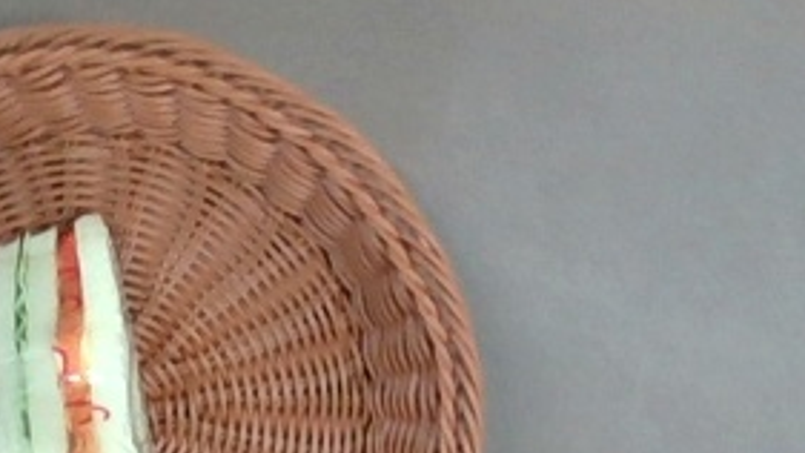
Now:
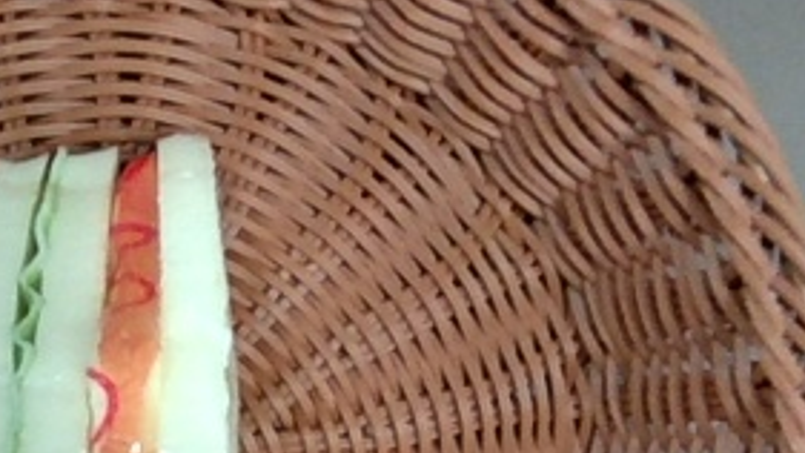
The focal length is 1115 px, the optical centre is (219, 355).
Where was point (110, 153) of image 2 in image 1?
[52, 231]
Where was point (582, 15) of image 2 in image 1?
[269, 121]
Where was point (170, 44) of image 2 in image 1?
[75, 163]
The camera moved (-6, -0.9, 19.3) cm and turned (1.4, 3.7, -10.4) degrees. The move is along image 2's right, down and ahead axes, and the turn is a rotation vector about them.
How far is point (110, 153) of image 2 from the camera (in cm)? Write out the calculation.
Same point in image 1: (52, 231)
Lens distortion: small
With the camera's turn undone = (52, 231) rotated by (-1.4, -3.7, 10.4) degrees = (2, 222)
Parallax in x = 2 - 110 = -108 px
Pixels from centre = 2 - 219 = -217 px
Depth = (focal length * move right - pixels from centre * move ahead) / parallax = (1115 * (-6) - (-217) * 19.3) / (-108) = (-6690 - (-4188.1)) / (-108) = -2501.9 / (-108) = 23.2 cm
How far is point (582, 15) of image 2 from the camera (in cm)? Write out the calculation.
Same point in image 1: (269, 121)
Lens distortion: small
With the camera's turn undone = (269, 121) rotated by (-1.4, -3.7, 10.4) degrees = (236, 156)
Parallax in x = 236 - 582 = -346 px
Pixels from centre = 236 - 219 = 17 px
Depth = (focal length * move right - pixels from centre * move ahead) / parallax = (1115 * (-6) - 17 * 19.3) / (-346) = (-6690 - 328.1) / (-346) = -7018.1 / (-346) = 20.3 cm
